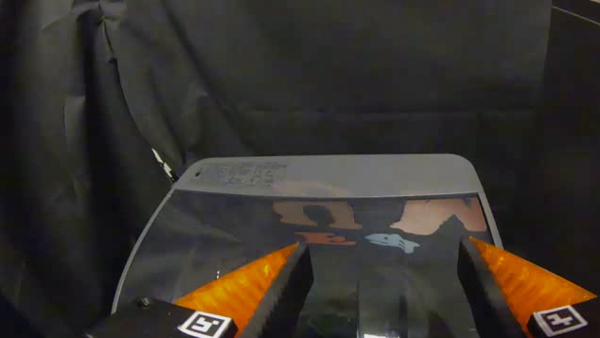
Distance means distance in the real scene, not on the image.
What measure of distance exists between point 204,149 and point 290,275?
76.4 cm

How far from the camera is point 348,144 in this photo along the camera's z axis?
0.674m

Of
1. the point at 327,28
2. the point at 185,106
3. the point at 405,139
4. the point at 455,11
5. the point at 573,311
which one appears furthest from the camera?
the point at 185,106

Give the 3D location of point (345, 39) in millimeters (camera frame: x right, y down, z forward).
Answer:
(75, -270, 506)

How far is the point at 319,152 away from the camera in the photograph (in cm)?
71.8

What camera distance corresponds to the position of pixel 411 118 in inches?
22.78

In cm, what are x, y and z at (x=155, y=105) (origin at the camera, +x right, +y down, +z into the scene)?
(-39.8, -16.7, 73.4)

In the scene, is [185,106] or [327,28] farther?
[185,106]

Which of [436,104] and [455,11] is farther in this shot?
[436,104]

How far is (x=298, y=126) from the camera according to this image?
26.83 inches

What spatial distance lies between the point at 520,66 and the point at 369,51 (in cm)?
29.4

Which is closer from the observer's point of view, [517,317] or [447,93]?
[517,317]

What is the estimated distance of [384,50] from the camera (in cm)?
49.6

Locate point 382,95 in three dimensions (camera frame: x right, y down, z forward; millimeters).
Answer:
(159, -165, 562)

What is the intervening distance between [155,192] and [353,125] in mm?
634

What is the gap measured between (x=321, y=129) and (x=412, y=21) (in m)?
0.326

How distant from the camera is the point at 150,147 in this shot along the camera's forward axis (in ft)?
2.605

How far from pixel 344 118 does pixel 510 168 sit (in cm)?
41.1

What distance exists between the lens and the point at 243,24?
1.818ft

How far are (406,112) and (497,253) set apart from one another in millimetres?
505

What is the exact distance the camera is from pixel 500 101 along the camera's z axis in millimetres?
487

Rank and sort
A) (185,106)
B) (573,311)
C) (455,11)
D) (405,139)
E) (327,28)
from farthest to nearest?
(185,106), (405,139), (327,28), (455,11), (573,311)

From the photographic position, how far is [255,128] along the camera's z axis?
0.731 metres
